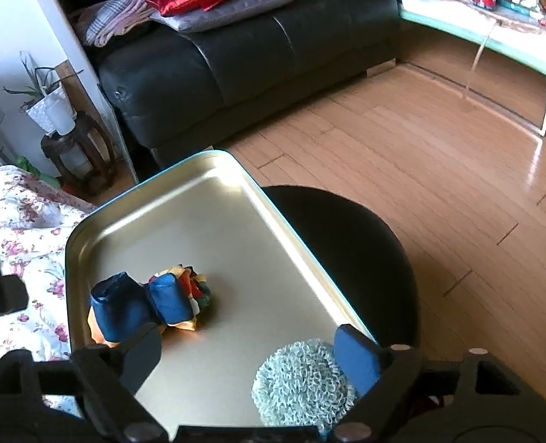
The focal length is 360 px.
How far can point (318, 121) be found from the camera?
40.78 inches

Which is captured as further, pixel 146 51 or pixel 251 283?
pixel 146 51

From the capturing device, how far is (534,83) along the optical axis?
95.1cm

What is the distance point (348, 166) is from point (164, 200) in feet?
2.016

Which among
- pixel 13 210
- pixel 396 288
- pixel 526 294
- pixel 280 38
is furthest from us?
pixel 280 38

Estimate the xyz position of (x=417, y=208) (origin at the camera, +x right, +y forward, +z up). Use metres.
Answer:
(0.321, 0.750, 0.033)

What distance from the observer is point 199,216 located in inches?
13.48

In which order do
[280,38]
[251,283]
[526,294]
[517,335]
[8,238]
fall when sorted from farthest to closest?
[280,38] → [526,294] → [517,335] → [8,238] → [251,283]

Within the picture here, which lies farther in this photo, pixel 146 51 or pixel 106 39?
pixel 106 39

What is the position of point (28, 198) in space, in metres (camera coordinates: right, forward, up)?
(-0.384, 0.469, 0.043)

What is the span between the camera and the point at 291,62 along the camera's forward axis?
940 mm

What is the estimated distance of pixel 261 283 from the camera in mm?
277

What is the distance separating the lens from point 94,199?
3.498ft

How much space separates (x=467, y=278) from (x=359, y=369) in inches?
23.99

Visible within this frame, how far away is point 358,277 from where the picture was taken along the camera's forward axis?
34.4cm

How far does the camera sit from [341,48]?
1.001 metres

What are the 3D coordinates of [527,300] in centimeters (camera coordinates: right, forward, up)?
(48.7, 54.2, -13.9)

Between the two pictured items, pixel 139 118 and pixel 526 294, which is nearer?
pixel 526 294

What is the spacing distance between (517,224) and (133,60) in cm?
101.4

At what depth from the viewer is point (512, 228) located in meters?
0.652

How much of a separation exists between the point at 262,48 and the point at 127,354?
3.018 feet

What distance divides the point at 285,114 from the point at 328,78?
17.9 cm

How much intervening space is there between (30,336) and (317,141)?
33.59 inches
